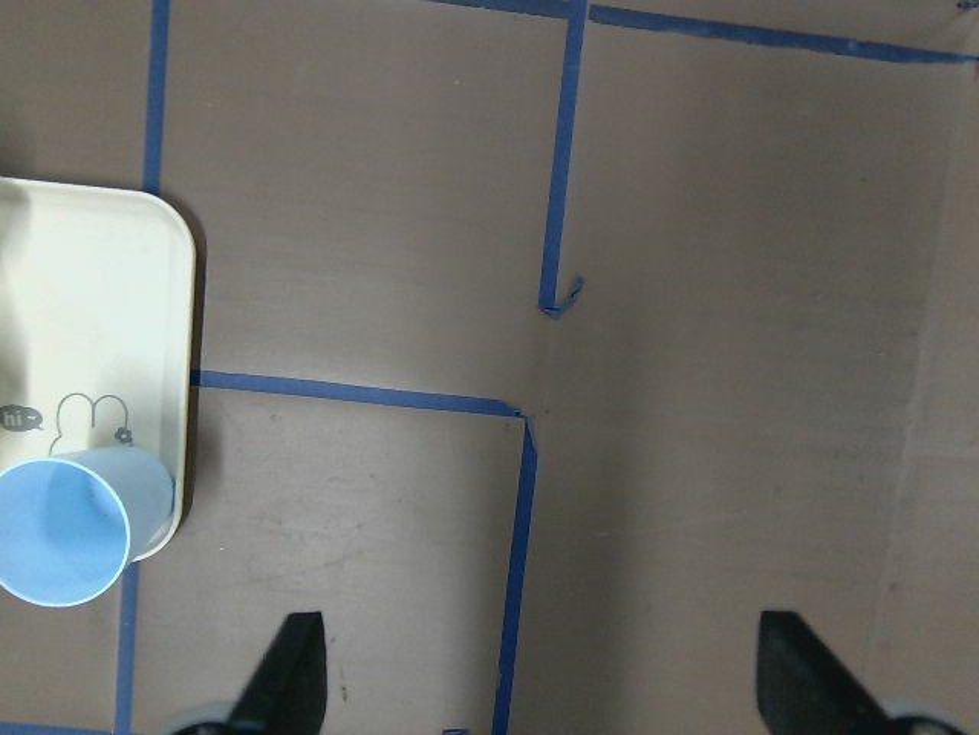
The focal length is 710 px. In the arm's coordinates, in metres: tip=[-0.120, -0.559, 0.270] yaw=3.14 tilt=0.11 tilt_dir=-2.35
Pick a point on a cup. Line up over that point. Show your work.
Cup: at (83, 512)
Spot straight below the gripper: (481, 449)
Gap right in the picture ≈ -0.240 m
Gap up in the picture ≈ -0.030 m
Picture right, in the arm's axes = (cos(yaw), sin(yaw)) = (cos(3.14), sin(3.14)) = (-1.000, 0.002)
Picture up, in the arm's axes = (-sin(yaw), cos(yaw)) = (-0.002, -1.000)
Move = gap right × picture right + gap up × picture up = -0.240 × (-1.000, 0.002) + (-0.030) × (-0.002, -1.000) = (0.240, 0.030) m
Goal = tip + move = (-0.120, -0.559) + (0.240, 0.030) = (0.120, -0.529) m
Length of the move = √(0.240² + 0.030²) = 0.242 m
Lined up before the move (within 0.02 m)? 0.242 ≥ 0.02, so no
